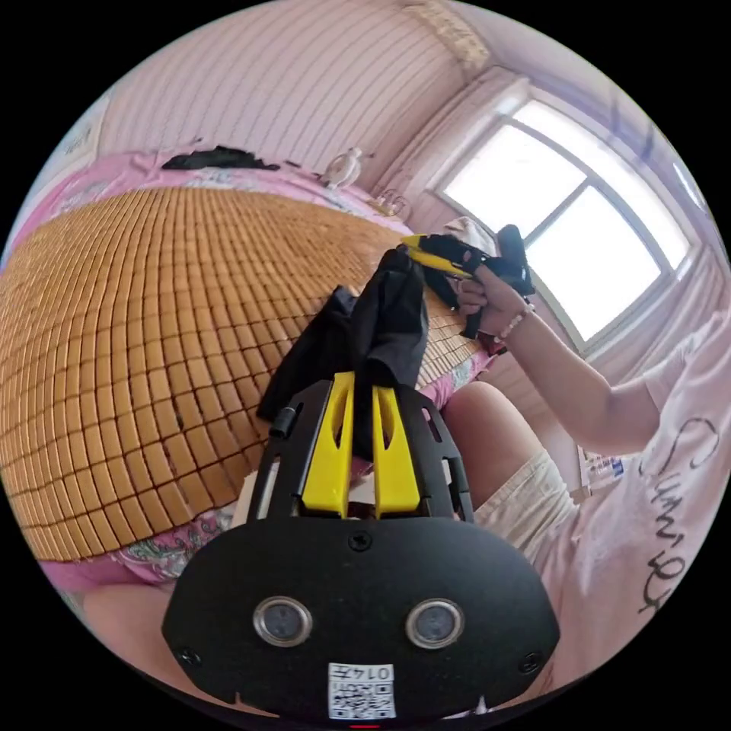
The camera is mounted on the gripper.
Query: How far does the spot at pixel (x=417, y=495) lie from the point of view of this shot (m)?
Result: 0.062 meters
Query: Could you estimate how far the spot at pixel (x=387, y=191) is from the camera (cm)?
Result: 163.2 centimeters
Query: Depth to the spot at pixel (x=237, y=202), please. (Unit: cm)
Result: 42.7 centimeters
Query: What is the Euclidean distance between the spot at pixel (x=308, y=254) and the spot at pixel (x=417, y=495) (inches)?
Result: 20.9 inches
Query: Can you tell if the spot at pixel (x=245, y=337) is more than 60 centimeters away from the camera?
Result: no
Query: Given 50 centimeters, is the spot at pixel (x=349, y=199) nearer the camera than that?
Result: no
